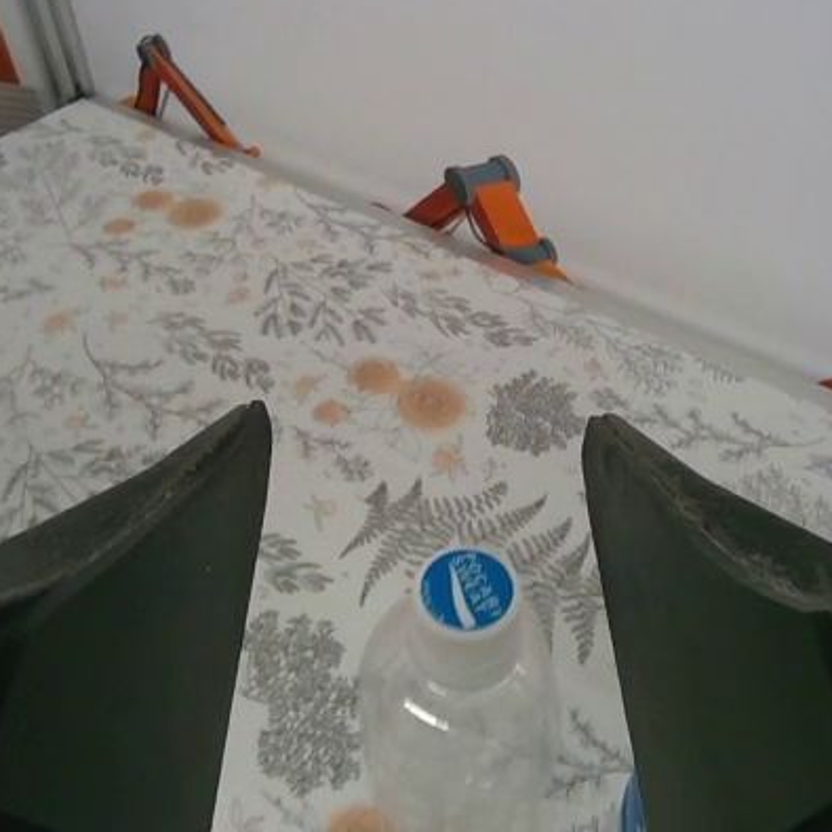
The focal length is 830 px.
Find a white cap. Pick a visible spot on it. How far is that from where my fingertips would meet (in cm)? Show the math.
Where the fingertips would meet: at (426, 430), depth ≈ 14.9 cm
White cap: at (466, 590), depth ≈ 21.5 cm
Forward = object depth − fingertip depth = 21.5 − 14.9 = 6.6 cm
Right of the fingertips ≈ 1.0 cm
Down from the fingertips ≈ 5.0 cm
Total distance = √(forward² + right² + down²) = √(6.6² + 1.0² + 5.0²) = 8.3 cm
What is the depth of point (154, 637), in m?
0.089
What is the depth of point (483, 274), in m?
0.571
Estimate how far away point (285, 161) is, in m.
0.708
